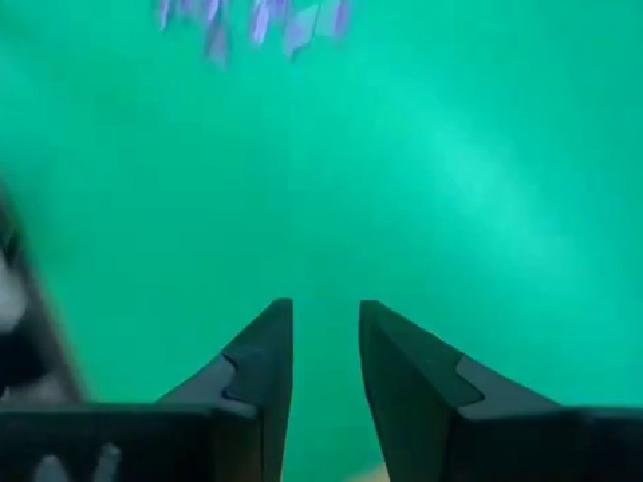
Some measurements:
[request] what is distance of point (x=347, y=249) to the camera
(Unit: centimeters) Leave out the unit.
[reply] 25.4
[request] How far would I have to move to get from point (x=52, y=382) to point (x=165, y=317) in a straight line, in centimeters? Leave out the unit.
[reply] 9.4
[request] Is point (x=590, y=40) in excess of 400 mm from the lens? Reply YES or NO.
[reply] NO
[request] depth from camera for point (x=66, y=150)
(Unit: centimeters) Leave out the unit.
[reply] 33.1
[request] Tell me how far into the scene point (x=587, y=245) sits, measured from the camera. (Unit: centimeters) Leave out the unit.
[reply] 22.3
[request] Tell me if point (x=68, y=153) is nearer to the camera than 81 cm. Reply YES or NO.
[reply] YES
